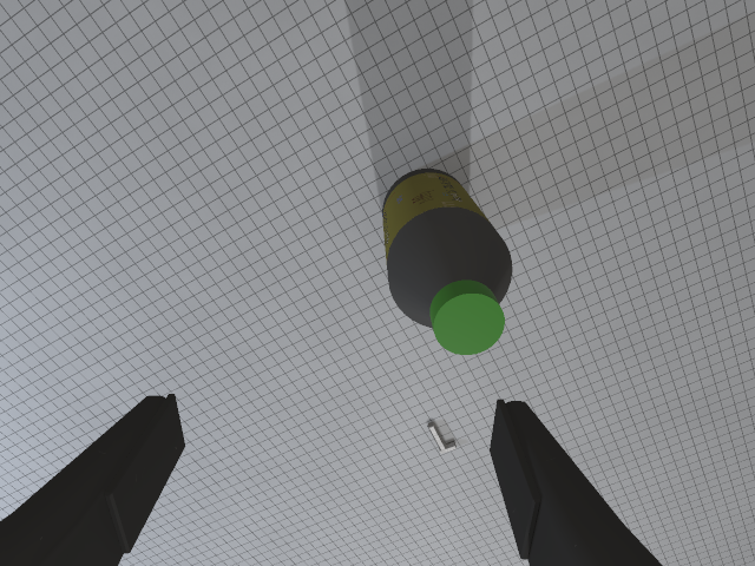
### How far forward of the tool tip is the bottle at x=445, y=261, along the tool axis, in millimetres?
102mm.

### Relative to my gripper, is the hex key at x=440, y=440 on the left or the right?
Right.

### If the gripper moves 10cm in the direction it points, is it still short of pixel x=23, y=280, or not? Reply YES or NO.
YES.

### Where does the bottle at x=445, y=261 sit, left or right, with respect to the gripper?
Right.

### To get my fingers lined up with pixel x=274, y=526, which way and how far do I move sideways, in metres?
Left by 0.099m.

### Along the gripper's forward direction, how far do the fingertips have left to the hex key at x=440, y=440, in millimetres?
237mm.

